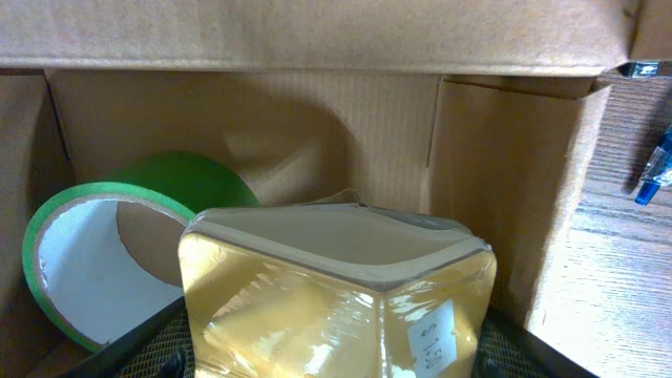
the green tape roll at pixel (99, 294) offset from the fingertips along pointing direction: 0.055 metres.
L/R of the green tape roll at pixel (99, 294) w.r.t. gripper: Left.
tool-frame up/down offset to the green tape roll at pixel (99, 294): 0.044 metres down.
